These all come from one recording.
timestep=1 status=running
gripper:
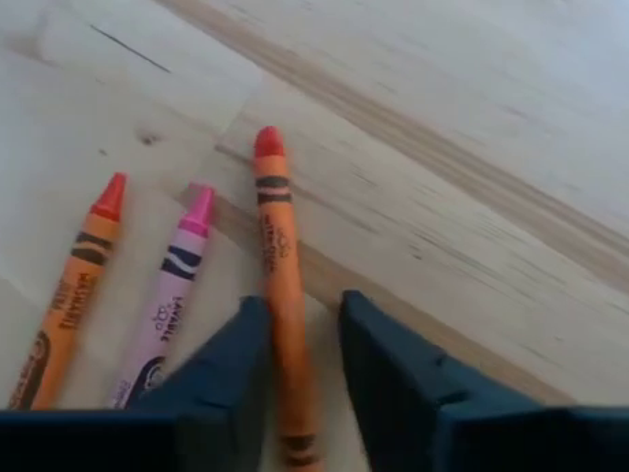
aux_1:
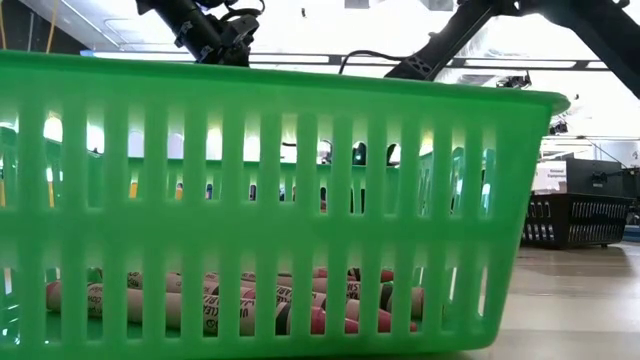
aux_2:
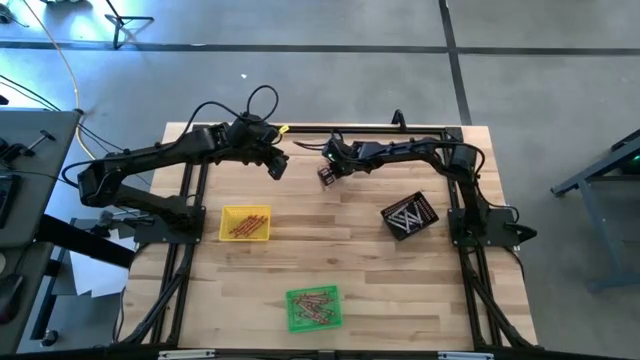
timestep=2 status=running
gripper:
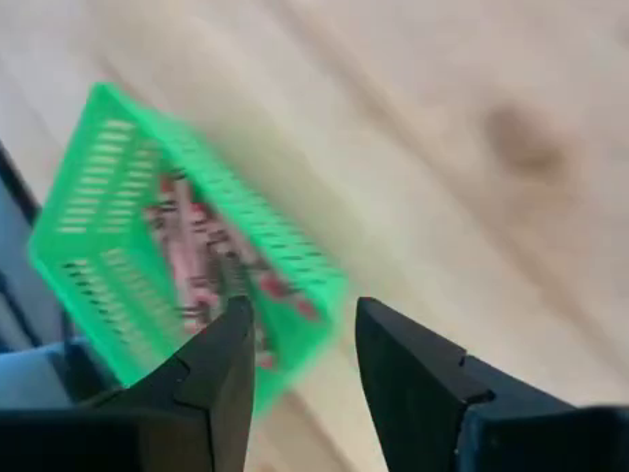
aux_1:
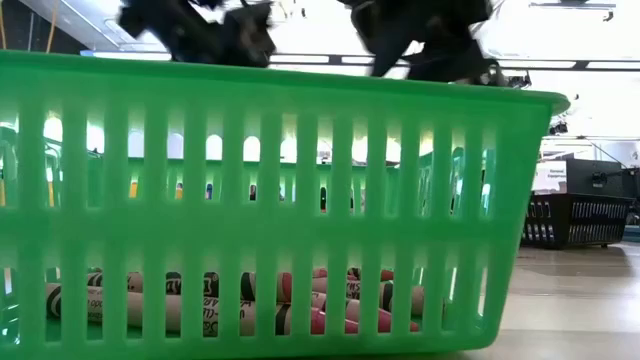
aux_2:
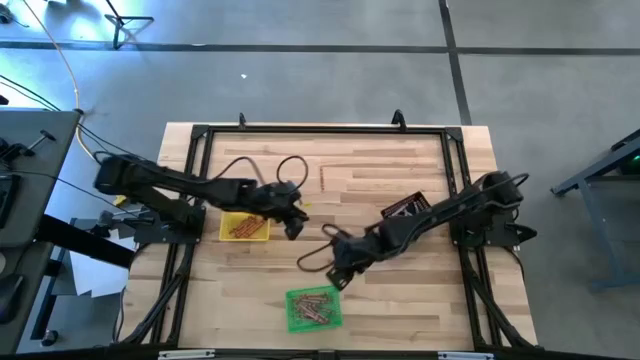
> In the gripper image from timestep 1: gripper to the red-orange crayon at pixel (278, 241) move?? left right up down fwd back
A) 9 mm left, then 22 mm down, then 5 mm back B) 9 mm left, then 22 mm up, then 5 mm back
B
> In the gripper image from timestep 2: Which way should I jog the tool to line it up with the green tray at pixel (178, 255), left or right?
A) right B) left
B
